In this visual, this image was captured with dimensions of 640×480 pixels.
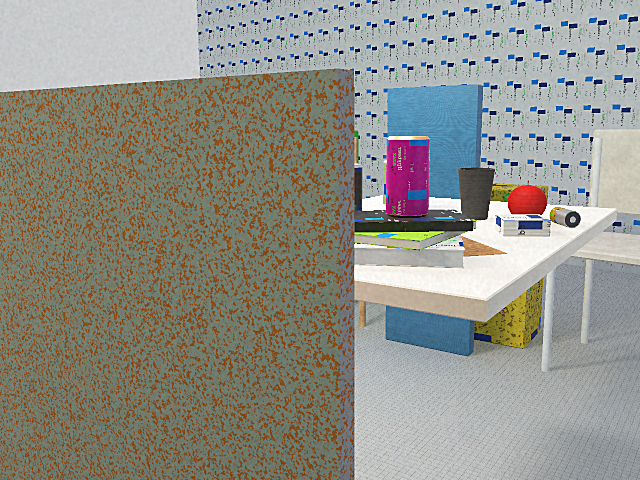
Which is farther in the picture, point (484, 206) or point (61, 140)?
point (484, 206)

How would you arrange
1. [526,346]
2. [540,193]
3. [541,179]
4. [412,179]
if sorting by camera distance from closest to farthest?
[412,179], [540,193], [526,346], [541,179]

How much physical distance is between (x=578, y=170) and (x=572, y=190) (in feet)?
0.416

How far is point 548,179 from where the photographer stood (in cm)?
388.4

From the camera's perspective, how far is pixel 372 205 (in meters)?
1.510

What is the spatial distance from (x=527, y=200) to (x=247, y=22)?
15.827 feet

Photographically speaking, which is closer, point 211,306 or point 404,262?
point 211,306

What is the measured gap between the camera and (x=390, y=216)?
0.953m

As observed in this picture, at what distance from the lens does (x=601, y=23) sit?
3.544 metres

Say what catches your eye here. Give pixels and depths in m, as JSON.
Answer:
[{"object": "book", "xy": [411, 224], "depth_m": 0.904}, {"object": "cup", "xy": [475, 191], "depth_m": 1.246}]

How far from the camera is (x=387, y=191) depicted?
3.110 ft

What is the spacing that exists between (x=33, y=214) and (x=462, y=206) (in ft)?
2.906

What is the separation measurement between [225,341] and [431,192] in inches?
76.50

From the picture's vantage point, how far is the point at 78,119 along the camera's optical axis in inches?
21.26

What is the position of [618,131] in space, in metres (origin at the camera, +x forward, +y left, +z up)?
(2.300, -1.113, 0.404)

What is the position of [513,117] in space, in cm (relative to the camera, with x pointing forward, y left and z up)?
(398.1, -124.8, 79.0)

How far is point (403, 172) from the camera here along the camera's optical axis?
920mm

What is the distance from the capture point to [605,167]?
2350 mm
